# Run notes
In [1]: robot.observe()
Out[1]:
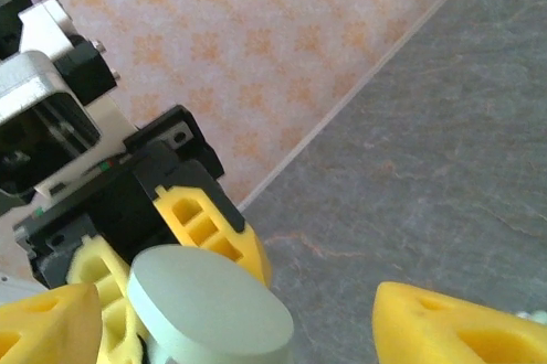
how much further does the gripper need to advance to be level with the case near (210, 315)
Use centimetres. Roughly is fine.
~2 cm

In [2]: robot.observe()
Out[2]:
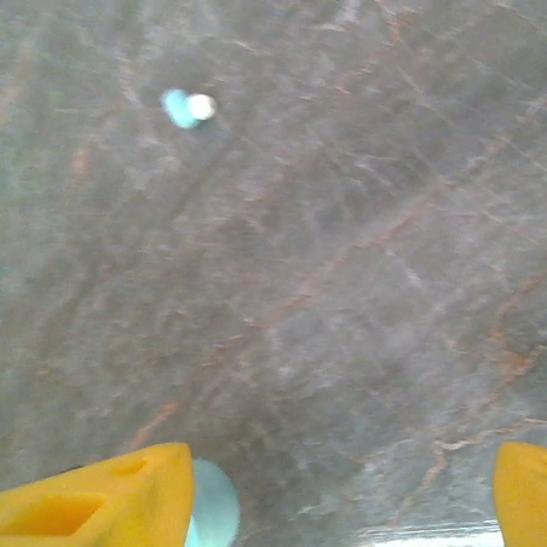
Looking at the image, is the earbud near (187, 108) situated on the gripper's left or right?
Left

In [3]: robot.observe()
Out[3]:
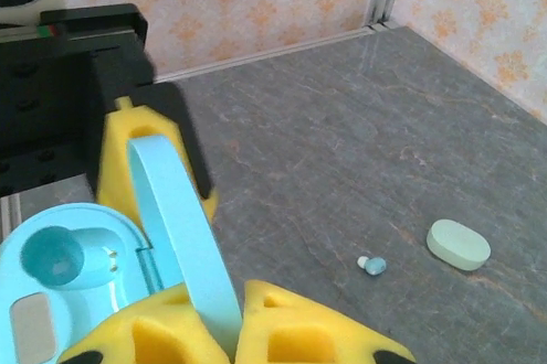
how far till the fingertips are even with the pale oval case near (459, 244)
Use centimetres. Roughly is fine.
~28 cm

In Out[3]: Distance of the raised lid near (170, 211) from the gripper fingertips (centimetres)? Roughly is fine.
~3 cm

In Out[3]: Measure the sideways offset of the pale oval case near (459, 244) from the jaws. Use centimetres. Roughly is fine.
Right by 23 cm

